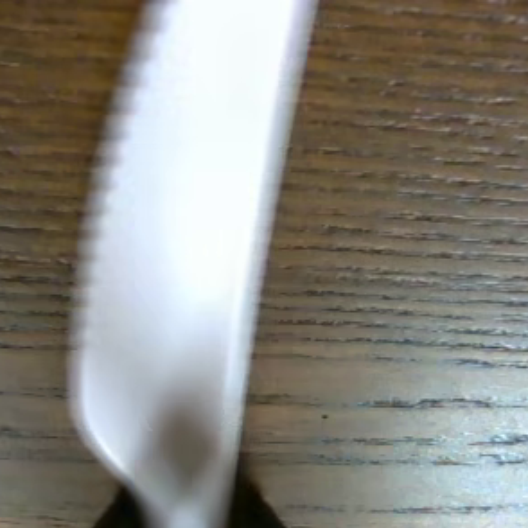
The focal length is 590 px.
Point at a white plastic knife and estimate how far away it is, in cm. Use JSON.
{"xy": [185, 187], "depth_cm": 7.4}
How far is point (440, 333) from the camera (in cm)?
8.3
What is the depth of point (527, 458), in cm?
9.3
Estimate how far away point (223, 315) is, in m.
0.081
